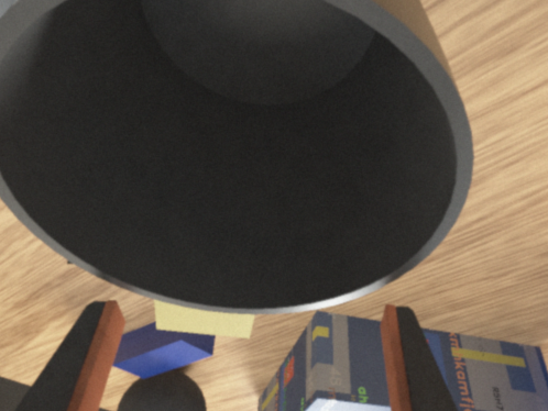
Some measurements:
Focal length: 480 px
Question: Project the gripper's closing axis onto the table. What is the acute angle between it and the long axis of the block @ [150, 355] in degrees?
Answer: ~37 deg

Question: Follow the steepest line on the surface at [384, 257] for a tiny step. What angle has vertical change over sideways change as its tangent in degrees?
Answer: ~88 deg

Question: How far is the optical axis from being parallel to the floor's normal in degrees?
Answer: ~48 deg

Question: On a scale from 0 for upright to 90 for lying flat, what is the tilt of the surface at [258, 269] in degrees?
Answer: ~3 deg

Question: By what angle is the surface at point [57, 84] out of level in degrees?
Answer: ~86 deg

